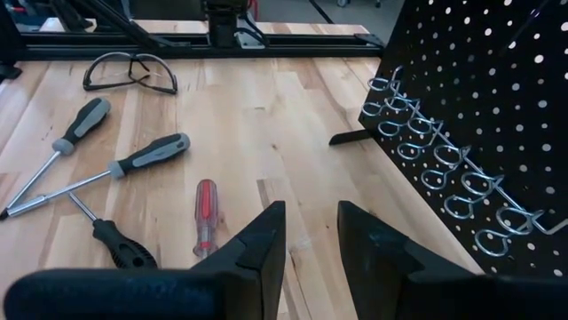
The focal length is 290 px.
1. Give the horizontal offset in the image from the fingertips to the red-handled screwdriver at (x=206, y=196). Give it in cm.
It's 10.0 cm to the left.
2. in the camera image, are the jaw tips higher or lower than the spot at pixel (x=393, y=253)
In the camera image, the jaw tips appear higher than the spot at pixel (x=393, y=253).
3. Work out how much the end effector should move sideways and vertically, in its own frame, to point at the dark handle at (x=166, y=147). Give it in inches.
Shift 6.4 in to the left and 2.2 in down.
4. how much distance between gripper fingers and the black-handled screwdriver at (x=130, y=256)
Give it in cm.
Around 23.2 cm to the black-handled screwdriver at (x=130, y=256).
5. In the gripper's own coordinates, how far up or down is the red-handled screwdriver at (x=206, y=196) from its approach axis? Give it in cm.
Shift 9.5 cm down.
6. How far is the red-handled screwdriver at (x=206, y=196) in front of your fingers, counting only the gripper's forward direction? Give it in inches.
I'd say 7.7 in.
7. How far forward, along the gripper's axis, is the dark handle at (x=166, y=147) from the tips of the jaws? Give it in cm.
25.3 cm ahead.
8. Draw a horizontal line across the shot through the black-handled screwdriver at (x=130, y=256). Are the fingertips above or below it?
The fingertips appear above the black-handled screwdriver at (x=130, y=256) in the shot.
